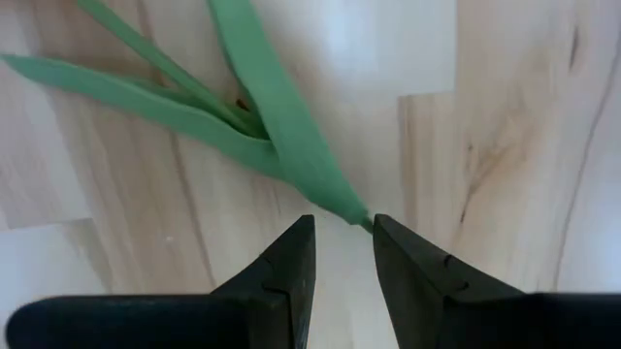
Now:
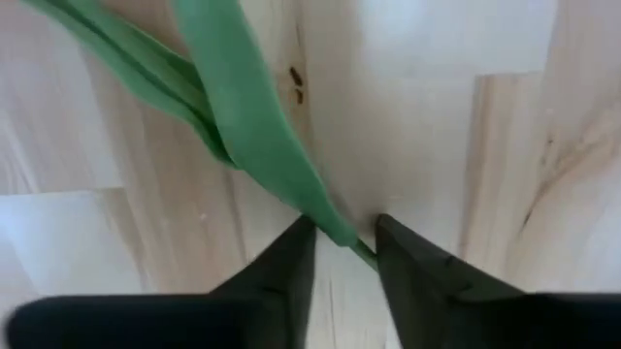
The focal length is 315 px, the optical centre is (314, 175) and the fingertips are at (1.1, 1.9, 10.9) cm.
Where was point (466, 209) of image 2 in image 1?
[409, 213]
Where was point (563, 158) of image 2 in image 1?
[483, 162]
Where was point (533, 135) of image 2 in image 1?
[454, 144]
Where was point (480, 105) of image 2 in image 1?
[405, 120]
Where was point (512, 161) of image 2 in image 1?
[441, 167]
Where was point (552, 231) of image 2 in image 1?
[487, 227]
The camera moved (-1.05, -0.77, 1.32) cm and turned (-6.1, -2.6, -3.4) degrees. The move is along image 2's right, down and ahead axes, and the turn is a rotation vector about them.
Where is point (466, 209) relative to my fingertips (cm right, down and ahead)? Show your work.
Same point in image 1: (409, 213)
Lens distortion: small
With the camera's turn undone = (409, 213) rotated by (6.1, 2.6, 3.4) degrees = (423, 186)
Parallax in x = 423 - 466 = -43 px
Pixels from centre = 423 - 314 = 109 px
Depth = (focal length * move right - pixels from centre * move ahead) / parallax = (315 * (-1.05) - 109 * 1.32) / (-43) = (-330.75 - 143.88) / (-43) = -474.63 / (-43) = 11.0 cm
Right of the camera = (x - centre x) * depth / focal length = (466 - 314) * 11.0 / 315 = 5.3 cm
Down from the camera = (y - centre y) * depth / focal length = (209 - 175) * 11.0 / 315 = 1.2 cm
Offset = (right, down, depth) - fingertips = (5.3, 1.2, 11.0) - (1.1, 1.9, 10.9) = (4.2, -0.7, 0.1) cm
Between the fingers? maybe
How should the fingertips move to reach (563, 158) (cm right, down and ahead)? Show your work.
Same point in image 1: (483, 162)
Lens distortion: small
With the camera's turn undone = (483, 162) rotated by (6.1, 2.6, 3.4) degrees = (505, 138)
Parallax in x = 505 - 563 = -58 px
Pixels from centre = 505 - 314 = 191 px
Depth = (focal length * move right - pixels from centre * move ahead) / parallax = (315 * (-1.05) - 191 * 1.32) / (-58) = (-330.75 - 252.12) / (-58) = -582.87 / (-58) = 10.0 cm
Right of the camera = (x - centre x) * depth / focal length = (563 - 314) * 10.0 / 315 = 7.9 cm
Down from the camera = (y - centre y) * depth / focal length = (158 - 175) * 10.0 / 315 = -0.5 cm
Offset = (right, down, depth) - fingertips = (7.9, -0.5, 10.0) - (1.1, 1.9, 10.9) = (6.8, -2.4, -0.9) cm
Between the fingers? no
